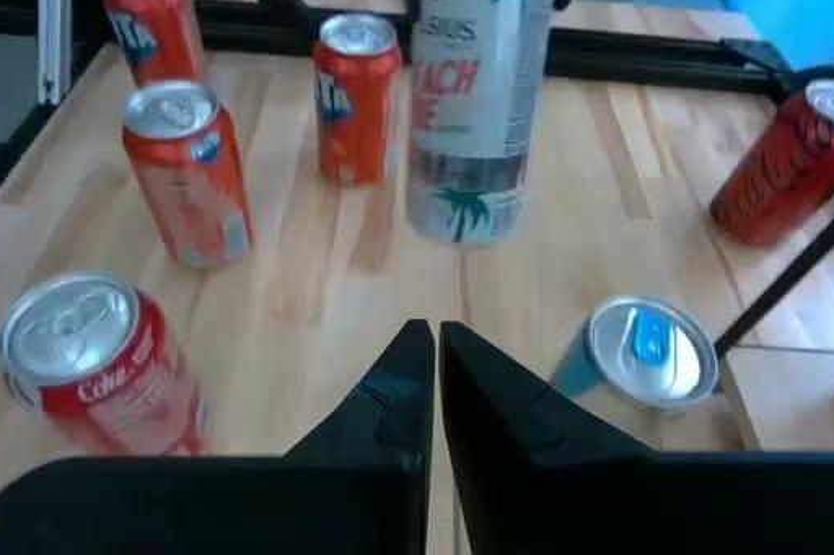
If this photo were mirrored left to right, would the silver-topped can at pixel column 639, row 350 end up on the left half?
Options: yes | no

yes

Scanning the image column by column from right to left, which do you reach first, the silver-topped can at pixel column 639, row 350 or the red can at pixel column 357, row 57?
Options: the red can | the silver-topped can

the silver-topped can

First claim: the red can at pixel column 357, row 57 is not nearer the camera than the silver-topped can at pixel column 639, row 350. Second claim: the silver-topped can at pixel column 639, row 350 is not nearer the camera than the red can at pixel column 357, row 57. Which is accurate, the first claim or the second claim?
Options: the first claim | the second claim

the first claim

